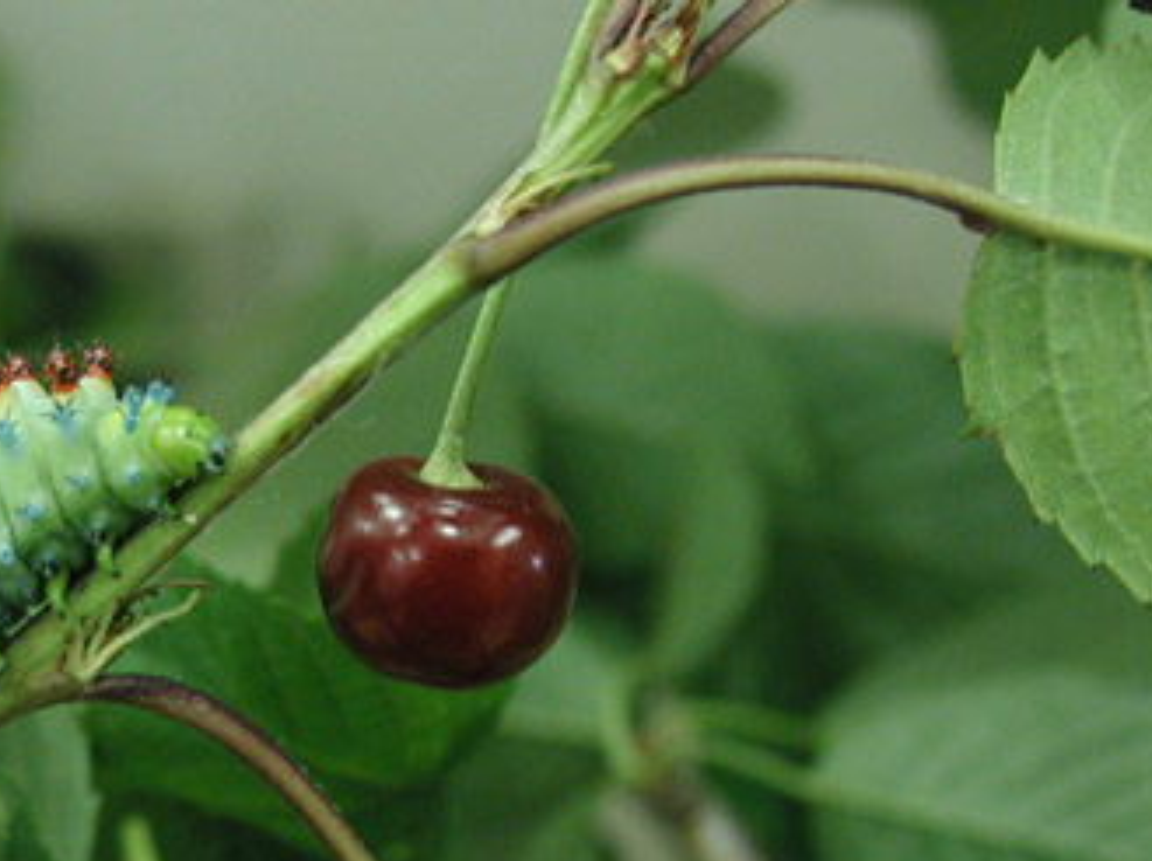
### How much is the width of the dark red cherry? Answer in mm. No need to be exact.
Maybe 19 millimetres.

